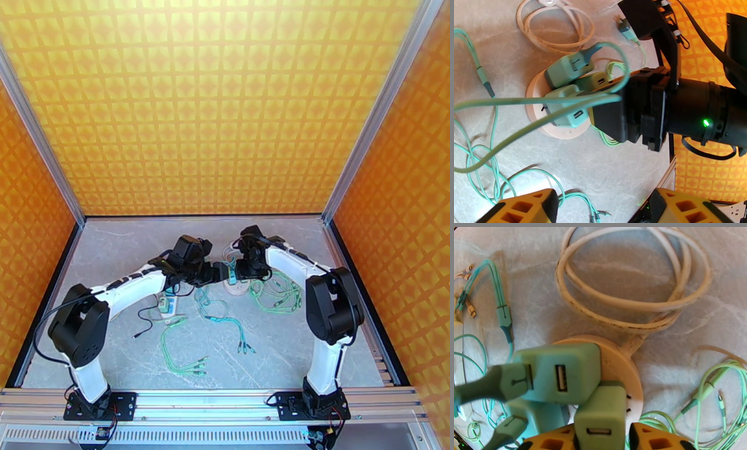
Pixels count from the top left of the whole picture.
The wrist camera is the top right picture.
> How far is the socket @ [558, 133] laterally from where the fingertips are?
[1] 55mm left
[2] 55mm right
1
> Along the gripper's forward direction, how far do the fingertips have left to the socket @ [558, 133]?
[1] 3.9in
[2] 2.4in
1
